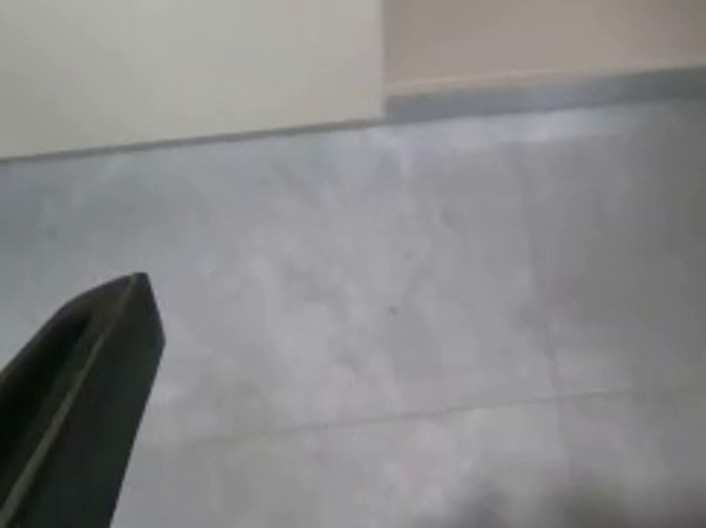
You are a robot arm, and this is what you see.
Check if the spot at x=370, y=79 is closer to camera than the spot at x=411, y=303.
yes

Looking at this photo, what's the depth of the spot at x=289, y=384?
85.0 cm

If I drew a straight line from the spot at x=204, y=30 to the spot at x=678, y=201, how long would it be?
47.8 cm

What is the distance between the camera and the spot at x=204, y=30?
65.7 cm

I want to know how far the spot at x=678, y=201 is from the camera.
88.3 cm

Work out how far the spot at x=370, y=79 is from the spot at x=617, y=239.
29.6 cm

